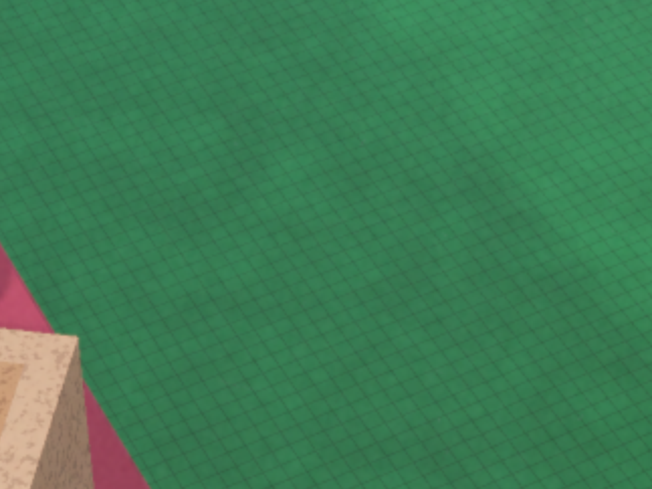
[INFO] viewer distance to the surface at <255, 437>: 6.9 ft
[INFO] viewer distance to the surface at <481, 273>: 7.4 ft
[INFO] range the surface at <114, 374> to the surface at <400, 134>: 1.3 ft
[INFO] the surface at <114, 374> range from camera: 7.1 ft
